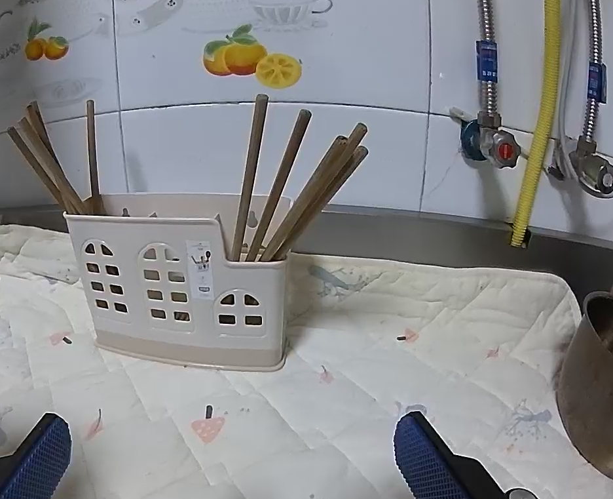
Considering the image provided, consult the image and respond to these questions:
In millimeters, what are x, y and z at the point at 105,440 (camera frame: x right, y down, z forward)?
(-150, 145, 254)

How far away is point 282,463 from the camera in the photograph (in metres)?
0.256

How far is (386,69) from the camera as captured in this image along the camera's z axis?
38.1 centimetres

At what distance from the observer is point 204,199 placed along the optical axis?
351 mm

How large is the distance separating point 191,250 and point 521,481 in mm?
316

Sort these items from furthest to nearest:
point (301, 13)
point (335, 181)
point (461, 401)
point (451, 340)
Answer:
point (451, 340)
point (301, 13)
point (461, 401)
point (335, 181)

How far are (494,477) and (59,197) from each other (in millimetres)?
419

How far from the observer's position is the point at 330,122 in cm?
40.5

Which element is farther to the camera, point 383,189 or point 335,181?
point 383,189

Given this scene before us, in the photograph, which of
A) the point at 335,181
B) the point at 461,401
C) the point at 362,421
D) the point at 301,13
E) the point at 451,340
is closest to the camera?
the point at 335,181

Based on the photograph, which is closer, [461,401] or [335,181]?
[335,181]

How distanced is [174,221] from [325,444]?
20.2cm

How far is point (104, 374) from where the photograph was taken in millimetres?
323

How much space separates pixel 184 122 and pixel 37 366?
0.297m

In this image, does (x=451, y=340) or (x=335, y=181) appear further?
(x=451, y=340)

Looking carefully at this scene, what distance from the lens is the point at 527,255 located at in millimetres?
423

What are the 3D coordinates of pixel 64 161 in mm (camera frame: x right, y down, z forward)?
(-286, -117, 420)

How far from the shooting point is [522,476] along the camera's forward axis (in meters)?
0.244

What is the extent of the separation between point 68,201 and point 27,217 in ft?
0.618

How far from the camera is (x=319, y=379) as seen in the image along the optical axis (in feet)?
1.126

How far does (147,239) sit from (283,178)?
0.123 meters

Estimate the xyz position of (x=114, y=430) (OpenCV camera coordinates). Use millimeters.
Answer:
(-146, 140, 265)

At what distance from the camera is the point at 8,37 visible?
1.148 feet
